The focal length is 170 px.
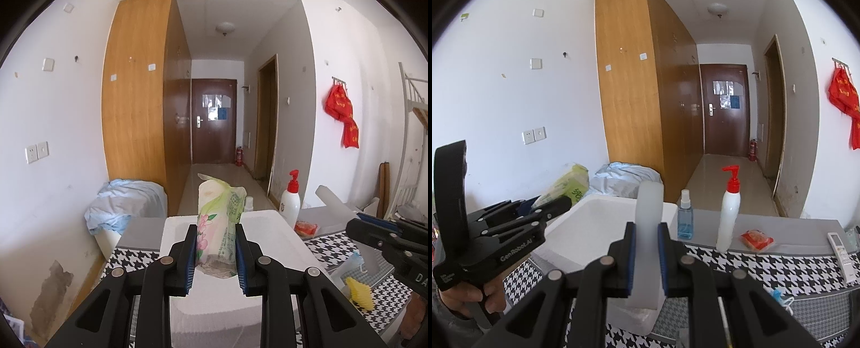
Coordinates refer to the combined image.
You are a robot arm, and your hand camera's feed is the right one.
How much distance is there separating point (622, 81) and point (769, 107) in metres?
2.143

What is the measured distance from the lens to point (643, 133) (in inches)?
57.57

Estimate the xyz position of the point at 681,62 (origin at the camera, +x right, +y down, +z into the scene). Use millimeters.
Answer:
(450, -1424, 1834)

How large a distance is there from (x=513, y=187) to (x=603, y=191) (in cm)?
66.1

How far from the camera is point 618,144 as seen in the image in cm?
161.3

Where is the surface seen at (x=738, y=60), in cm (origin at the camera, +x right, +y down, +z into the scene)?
(190.7, -238.2, 261.9)

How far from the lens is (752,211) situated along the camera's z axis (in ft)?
5.247

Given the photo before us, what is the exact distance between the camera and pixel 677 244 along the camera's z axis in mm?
92

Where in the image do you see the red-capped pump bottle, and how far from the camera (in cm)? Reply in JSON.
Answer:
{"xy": [729, 214], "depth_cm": 30.5}

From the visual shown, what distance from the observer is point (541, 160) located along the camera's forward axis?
1.036m

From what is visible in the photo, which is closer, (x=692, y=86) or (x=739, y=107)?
(x=692, y=86)

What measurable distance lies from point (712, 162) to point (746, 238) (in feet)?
9.874

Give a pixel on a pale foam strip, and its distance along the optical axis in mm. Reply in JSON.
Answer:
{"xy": [648, 233], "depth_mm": 117}

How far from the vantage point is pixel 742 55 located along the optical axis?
2510 mm

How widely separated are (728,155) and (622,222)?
3.721 metres

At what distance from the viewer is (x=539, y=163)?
103.0cm

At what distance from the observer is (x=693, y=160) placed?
104.97 inches

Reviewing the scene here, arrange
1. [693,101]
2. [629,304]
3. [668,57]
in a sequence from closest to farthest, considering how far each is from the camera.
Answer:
1. [629,304]
2. [668,57]
3. [693,101]

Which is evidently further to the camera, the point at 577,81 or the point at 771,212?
the point at 771,212

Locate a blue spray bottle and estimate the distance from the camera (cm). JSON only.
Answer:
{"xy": [685, 216], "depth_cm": 39.0}
